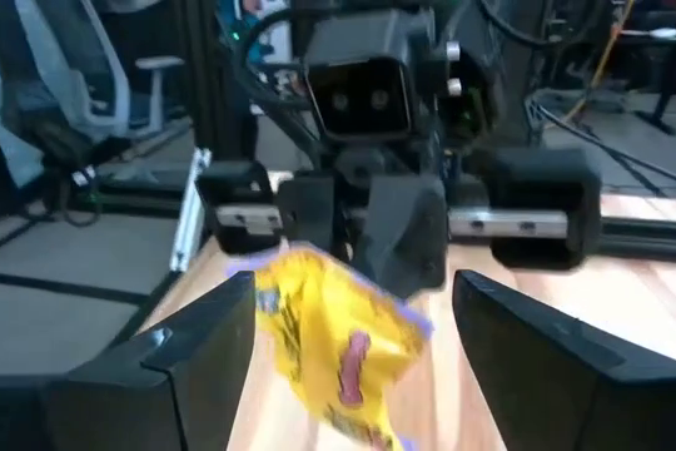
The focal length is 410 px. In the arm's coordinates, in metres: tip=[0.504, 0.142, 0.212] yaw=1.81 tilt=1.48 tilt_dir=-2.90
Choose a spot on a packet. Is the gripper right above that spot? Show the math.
Packet: at (336, 345)
Where the gripper would land: (365, 327)
Gap right in the image ≈ -0.008 m
Gap up in the image ≈ 0.001 m
Image right, in the arm's axes = (cos(yaw), sin(yaw)) = (cos(1.81), sin(1.81)) = (-0.237, 0.972)
Image up, in the arm's axes = (-sin(yaw), cos(yaw)) = (-0.972, -0.237)
Move = gap right · image right + gap up · image up = -0.008 · (-0.237, 0.972) + 0.001 · (-0.972, -0.237) = (0.001, -0.008) m
Goal = tip + move = (0.504, 0.142) + (0.001, -0.008) = (0.505, 0.134) m
Distance to move = √(0.001² + (-0.008)²) = 0.008 m
Lined up (within 0.02 m)? 0.008 < 0.02, so yes
